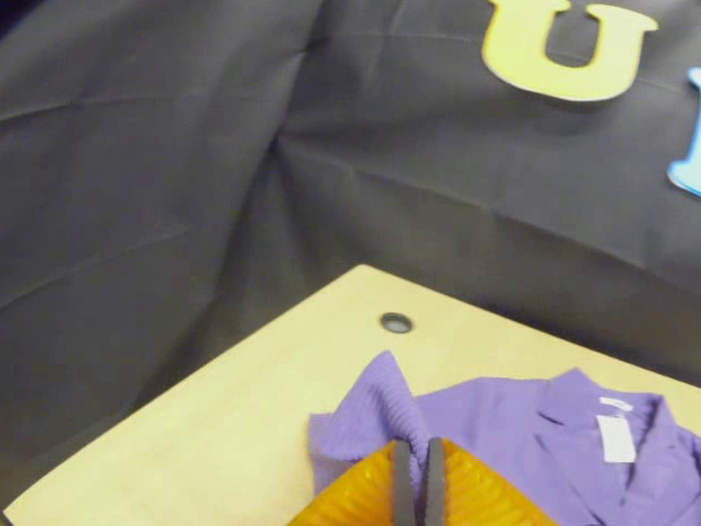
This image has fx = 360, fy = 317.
[request] Estimate depth: the spot at pixel (x=219, y=340). Tell me briefly.
[reply] Approximately 1.165 metres.
[request] Estimate depth: the spot at pixel (x=466, y=193). Tell me briefly.
[reply] Maybe 0.719 metres.
[request] Okay, the spot at pixel (x=274, y=243) versus the spot at pixel (x=457, y=44): which one's closer to the camera? Tell me briefly.
[reply] Closer: the spot at pixel (x=457, y=44)
[request] Estimate the camera's range to the spot at pixel (x=456, y=480). Tell me briefly.
[reply] Estimated at 0.090 metres.
[request] how far away is the spot at pixel (x=347, y=125) from the camera in this shot
Tell me briefly.
[reply] Around 0.857 metres.
